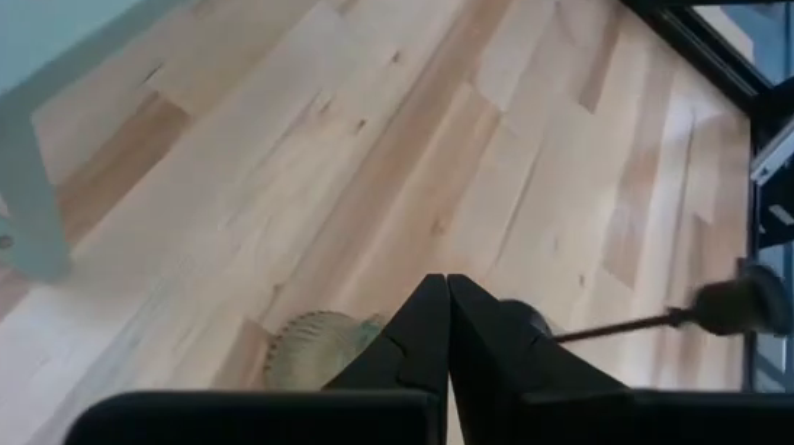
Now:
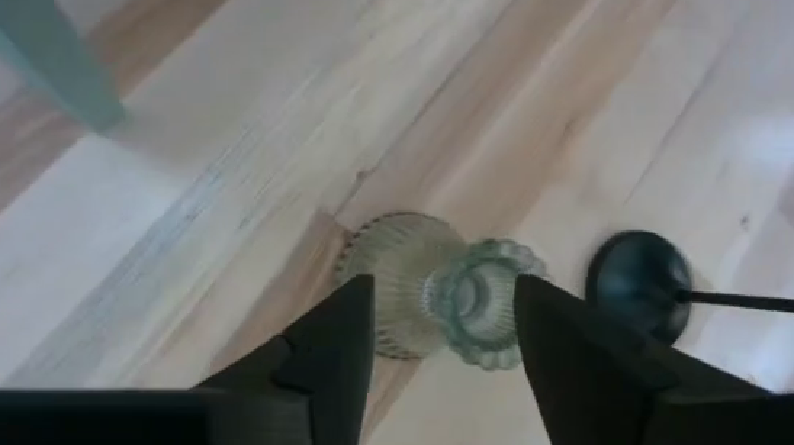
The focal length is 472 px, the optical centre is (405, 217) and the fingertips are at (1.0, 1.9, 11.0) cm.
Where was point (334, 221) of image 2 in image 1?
[259, 327]
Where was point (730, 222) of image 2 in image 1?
[571, 282]
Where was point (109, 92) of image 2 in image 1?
[62, 249]
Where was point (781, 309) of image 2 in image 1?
[618, 331]
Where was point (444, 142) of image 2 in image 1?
[340, 253]
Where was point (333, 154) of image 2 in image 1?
[251, 274]
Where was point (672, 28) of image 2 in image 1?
[497, 147]
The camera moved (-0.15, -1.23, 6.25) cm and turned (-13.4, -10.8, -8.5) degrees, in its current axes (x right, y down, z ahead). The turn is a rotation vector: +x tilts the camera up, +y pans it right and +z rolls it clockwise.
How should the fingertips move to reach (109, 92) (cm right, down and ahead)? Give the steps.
In image 1: (62, 249)
Lens distortion: small
Corrected for the turn = (62, 249) rotated by (13.4, 10.8, 8.5) degrees = (184, 100)
Disparity in x = 184 − 109 = 75 px
Pixels from centre = 184 − 405 = -221 px
Depth = (focal length × move right − pixels from centre × move ahead) ÷ disparity = (472 × (-0.15) − (-221) × 6.25) ÷ 75 = (-70.8 − (-1381.25)) ÷ 75 = 1310.45 ÷ 75 = 17.5 cm
Right of the camera = (x − centre x) × depth ÷ focal length = (109 − 405) × 17.5 ÷ 472 = -11.0 cm
Down from the camera = (y − centre y) × depth ÷ focal length = (92 − 217) × 17.5 ÷ 472 = -4.6 cm
Offset = (right, down, depth) − fingertips = (-11.0, -4.6, 17.5) − (1.0, 1.9, 11.0) = (-12.0, -6.5, 6.5) cm
Between the fingers? no
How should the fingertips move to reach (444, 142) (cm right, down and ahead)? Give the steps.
In image 1: (340, 253)
Lens distortion: small
Corrected for the turn = (340, 253) rotated by (13.4, 10.8, 8.5) degrees = (433, 139)
Disparity in x = 433 − 444 = -11 px
Pixels from centre = 433 − 405 = 28 px
Depth = (focal length × move right − pixels from centre × move ahead) ÷ disparity = (472 × (-0.15) − 28 × 6.25) ÷ (-11) = (-70.8 − 175) ÷ (-11) = -245.8 ÷ (-11) = 22.3 cm
Right of the camera = (x − centre x) × depth ÷ focal length = (444 − 405) × 22.3 ÷ 472 = 1.8 cm
Down from the camera = (y − centre y) × depth ÷ focal length = (142 − 217) × 22.3 ÷ 472 = -3.5 cm
Offset = (right, down, depth) − fingertips = (1.8, -3.5, 22.3) − (1.0, 1.9, 11.0) = (0.8, -5.4, 11.3) cm
Between the fingers? no
